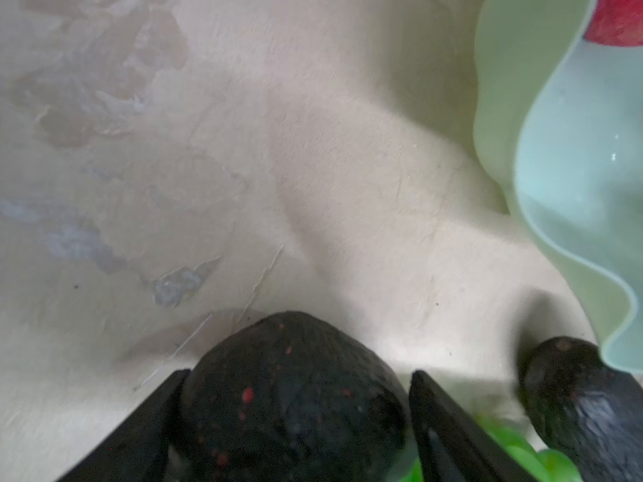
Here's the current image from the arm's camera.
Prompt: Depth estimate for the surface at 124,42, please.
A: 0.086m
B: 0.174m
Response: A

Prompt: Depth estimate for the dark avocado at 291,397, please.
A: 0.116m
B: 0.292m
C: 0.073m
D: 0.184m
Response: C

Prompt: Depth estimate for the surface at 457,431, please.
A: 0.069m
B: 0.025m
C: 0.015m
D: 0.042m
Response: A

Prompt: Depth estimate for the surface at 399,306, please.
A: 0.142m
B: 0.086m
Response: A

Prompt: Depth estimate for the surface at 275,374, please.
A: 0.075m
B: 0.052m
C: 0.025m
D: 0.036m
Response: A

Prompt: Depth estimate for the surface at 399,161, please.
A: 0.013m
B: 0.061m
C: 0.029m
D: 0.130m
Response: D

